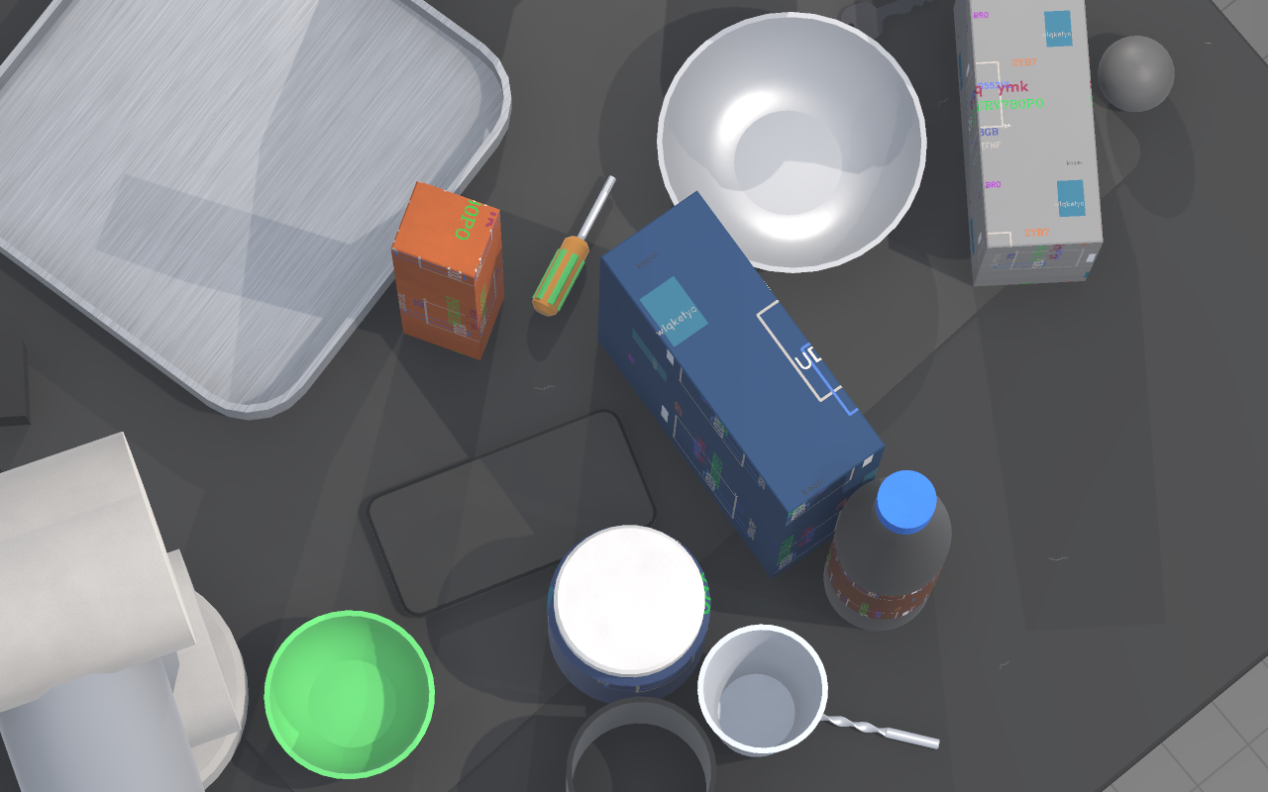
What's the distance from my viewpoint to the bowl at (349,694)?
Looks like 2.62 m.
Not the pixel distance, the real one: how far is the jar at (628,614) from the ball at (1135,73)?
approx 0.43 m
What is the true 3D distance from the bowl at (349,694) to the key at (875,16)?
Looks like 0.49 m.
Depth reading at the spot at pixel (437,499)?
I'd say 2.64 m.
What's the range from the camera to the ball at (1135,73)?
Its depth is about 2.66 m.
So how far away from us is the key at (875,16) in this picture?
I'd say 2.70 m.
Give the depth of the spot at pixel (219,224) relative to the camera.
It's roughly 2.68 m from the lens.
distance camera the spot at pixel (165,250)
I'd estimate 2.67 m.
